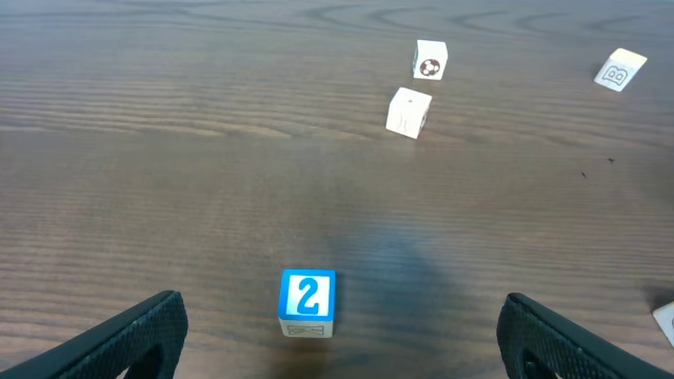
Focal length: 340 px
**Moving straight at a fixed speed, which of the cube at (429, 62) or the block at (308, 283) would take the camera fewer seconds to touch?**
The block.

**Were the two exactly the same model, which would appear bigger in this gripper's view, the block at (308, 283) or the cube at (429, 62)?**
The block.

**Rotate the picture 270 degrees clockwise. Does the block at (308, 283) end up below or above the cube at (429, 62)?**
Below.

**If I put my fingers on the right side of the block at (308, 283), from the camera's view, are they between the block at (308, 283) and the cube at (429, 62)?**
Yes.

